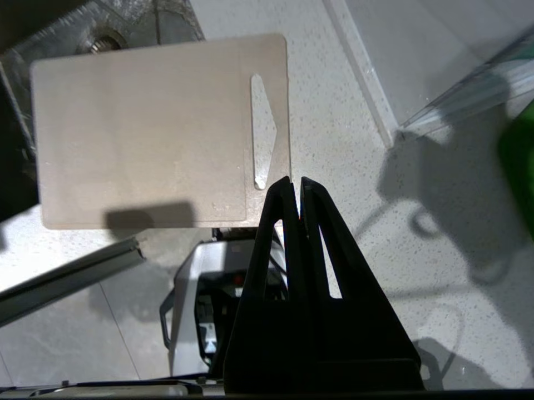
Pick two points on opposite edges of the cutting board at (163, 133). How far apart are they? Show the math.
Real span: about 25.2 cm
Edges: (157, 47), (170, 226)
Apparent span = sqrt((170 - 157)^2 + (226 - 47)^2) = 179 px
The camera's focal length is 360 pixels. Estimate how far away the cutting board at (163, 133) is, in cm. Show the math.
Distance = focal length * real span / apparent span = 360 * 25.2 / 179 = 50.7 cm
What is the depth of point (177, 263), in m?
1.509
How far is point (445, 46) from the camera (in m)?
0.215
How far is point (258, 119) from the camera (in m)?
0.475
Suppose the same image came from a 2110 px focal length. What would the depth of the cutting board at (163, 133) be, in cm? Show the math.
Distance = focal length * real span / apparent span = 2110 * 25.2 / 179 = 297.1 cm
